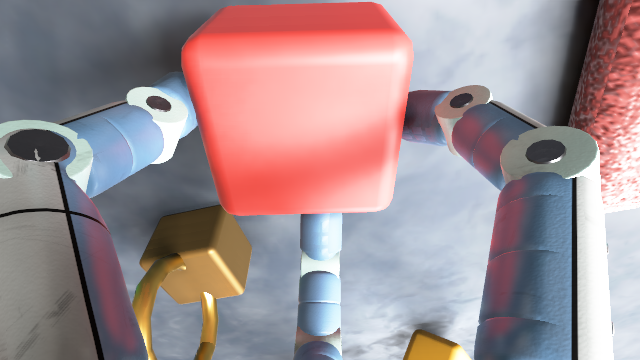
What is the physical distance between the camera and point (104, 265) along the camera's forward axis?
0.057 m

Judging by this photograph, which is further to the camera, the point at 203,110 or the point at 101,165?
the point at 203,110

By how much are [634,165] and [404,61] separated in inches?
7.63

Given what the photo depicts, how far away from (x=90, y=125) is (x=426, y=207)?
0.244 m

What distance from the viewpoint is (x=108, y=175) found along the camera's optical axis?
76 mm

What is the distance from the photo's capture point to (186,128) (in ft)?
0.338

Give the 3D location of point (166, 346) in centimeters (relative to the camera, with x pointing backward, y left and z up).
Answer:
(-42.4, 19.7, -21.4)

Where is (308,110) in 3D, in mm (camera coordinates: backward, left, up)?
(-102, 4, 21)

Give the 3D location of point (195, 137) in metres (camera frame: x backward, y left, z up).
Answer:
(-0.226, 0.085, 0.029)

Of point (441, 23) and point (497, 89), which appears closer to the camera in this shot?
point (441, 23)

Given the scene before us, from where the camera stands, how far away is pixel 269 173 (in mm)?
116

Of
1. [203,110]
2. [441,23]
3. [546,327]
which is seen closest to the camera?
[546,327]

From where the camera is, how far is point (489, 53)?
193 millimetres

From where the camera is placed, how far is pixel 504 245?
0.203ft

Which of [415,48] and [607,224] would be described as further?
[607,224]

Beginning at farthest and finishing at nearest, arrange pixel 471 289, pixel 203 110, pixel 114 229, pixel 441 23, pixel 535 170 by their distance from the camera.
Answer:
pixel 471 289 > pixel 114 229 > pixel 441 23 > pixel 203 110 > pixel 535 170

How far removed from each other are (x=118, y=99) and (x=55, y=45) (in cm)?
4.0

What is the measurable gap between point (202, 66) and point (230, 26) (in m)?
0.017

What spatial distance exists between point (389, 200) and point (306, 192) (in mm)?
33

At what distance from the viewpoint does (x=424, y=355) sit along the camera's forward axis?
1.199 ft

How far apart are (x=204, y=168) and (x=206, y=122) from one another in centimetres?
14.7

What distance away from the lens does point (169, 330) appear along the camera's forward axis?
0.397 metres

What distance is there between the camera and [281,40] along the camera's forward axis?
0.092 m
